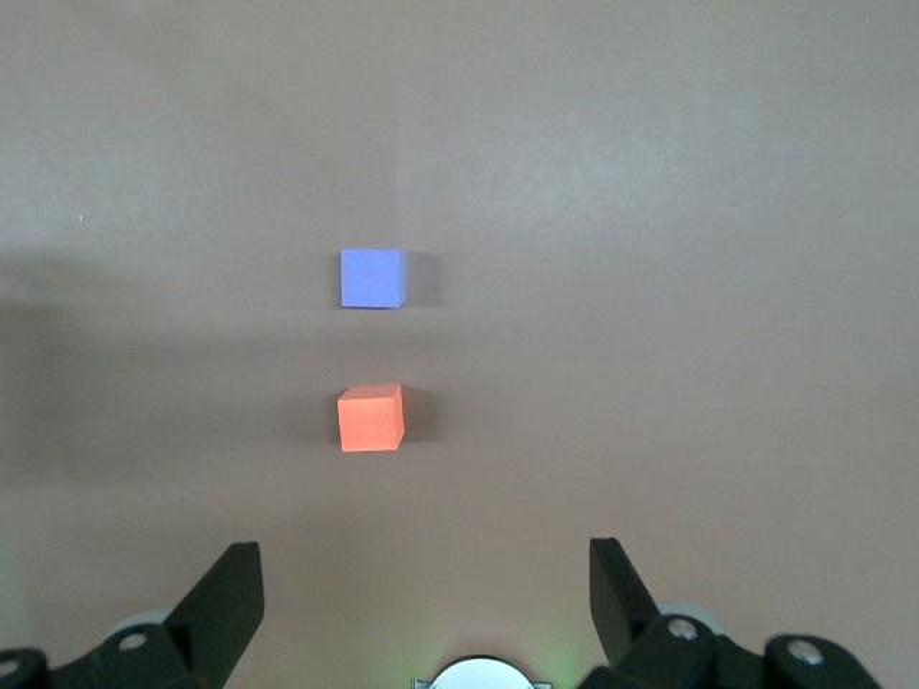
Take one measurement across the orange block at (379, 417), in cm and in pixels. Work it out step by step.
Real span ≈ 7.0 cm
Endpoints: (339, 419), (403, 417)
Span in pixels = √((403 − 339)² + (419 − 417)²) = 64 px
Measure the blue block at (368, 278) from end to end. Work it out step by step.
Real span ≈ 6.5 cm
Endpoints: (342, 278), (404, 278)
Span in pixels = 404 − 342 = 62 px
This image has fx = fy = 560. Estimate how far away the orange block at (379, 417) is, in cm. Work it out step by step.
Distance = focal length × real span ÷ span in pixels = 560 × 7.0 ÷ 64 = 61.2 cm
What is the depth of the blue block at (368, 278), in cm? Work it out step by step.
Distance = focal length × real span ÷ span in pixels = 560 × 6.5 ÷ 62 = 58.7 cm
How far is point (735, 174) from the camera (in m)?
0.609
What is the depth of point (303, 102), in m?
0.613
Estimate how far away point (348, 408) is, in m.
0.612
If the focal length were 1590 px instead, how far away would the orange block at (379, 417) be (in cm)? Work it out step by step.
Distance = focal length × real span ÷ span in pixels = 1590 × 7.0 ÷ 64 = 173.9 cm
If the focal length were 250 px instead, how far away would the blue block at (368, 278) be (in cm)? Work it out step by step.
Distance = focal length × real span ÷ span in pixels = 250 × 6.5 ÷ 62 = 26.2 cm
